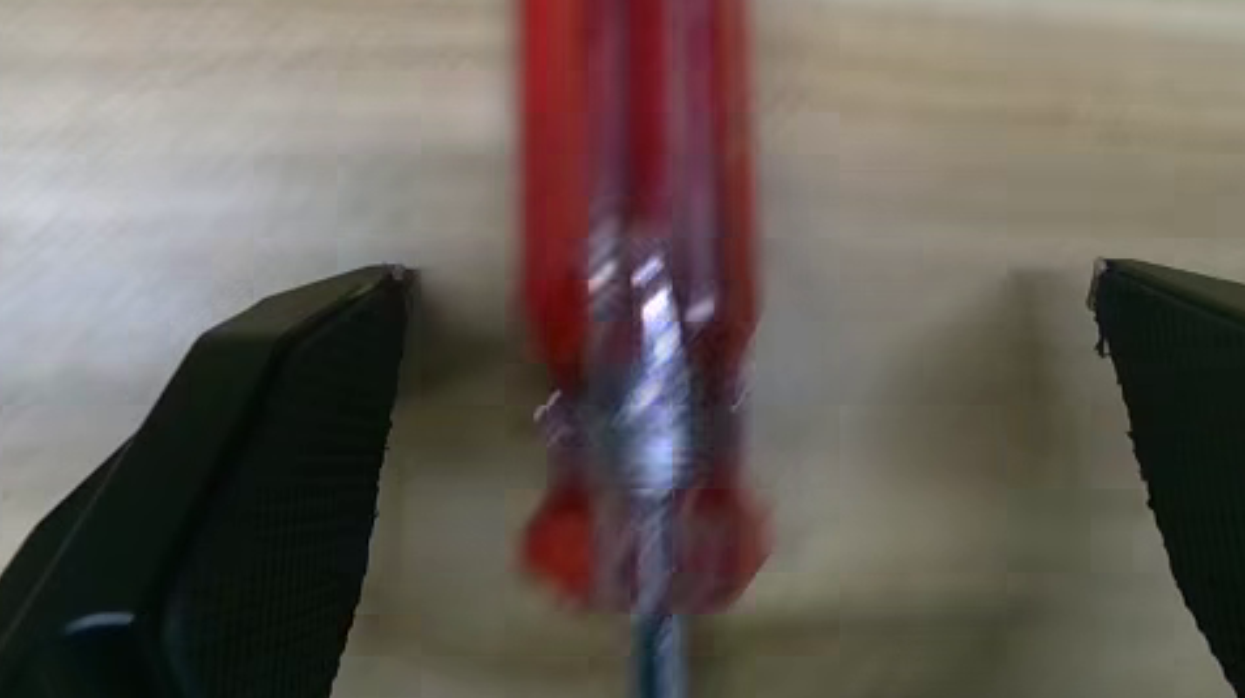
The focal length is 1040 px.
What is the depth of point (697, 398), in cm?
9.0
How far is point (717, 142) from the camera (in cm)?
9.5
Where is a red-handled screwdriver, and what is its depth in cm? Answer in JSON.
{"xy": [647, 529], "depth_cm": 8.7}
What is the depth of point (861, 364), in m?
0.10
